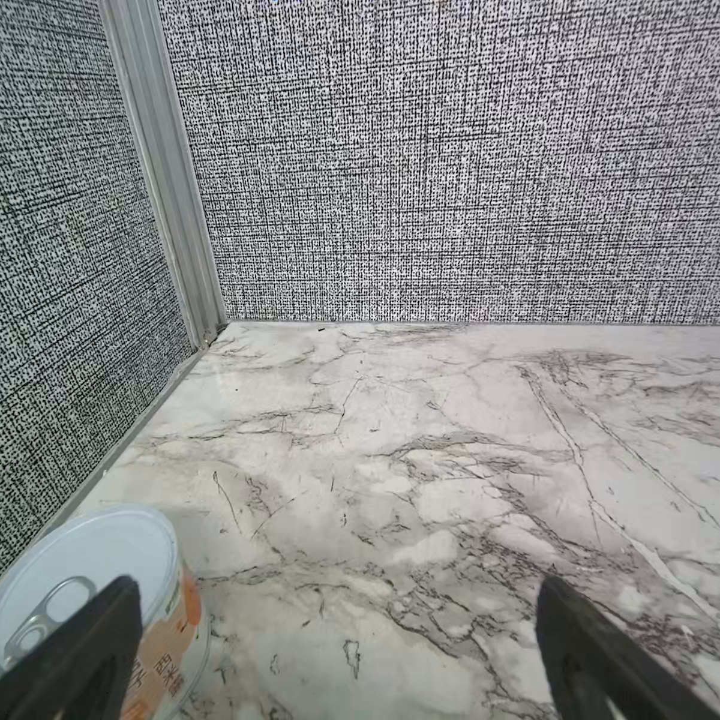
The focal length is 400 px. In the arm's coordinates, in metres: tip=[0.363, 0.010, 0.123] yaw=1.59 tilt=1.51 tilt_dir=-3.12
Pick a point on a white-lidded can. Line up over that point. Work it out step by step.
White-lidded can: pixel (89, 562)
Spot straight below the gripper: below the picture
Error right in the picture ~ -0.109 m
Error up in the picture ~ 0.055 m
Picture right, in the arm's axes = (cos(yaw), sin(yaw)) = (cos(1.59), sin(1.59)) = (-0.019, 1.000)
Picture up, in the arm's axes = (-sin(yaw), cos(yaw)) = (-1.000, -0.019)
Move = error right * picture right + error up * picture up = -0.109 * (-0.019, 1.000) + 0.055 * (-1.000, -0.019) = (-0.053, -0.110) m
New position = tip + move = (0.363, 0.010) + (-0.053, -0.110) = (0.310, -0.100) m
Length of the move = sqrt((-0.053)**2 + (-0.110)**2) = 0.122 m
Lined up before moving (within 0.02 m)? 0.122 >= 0.02, so no
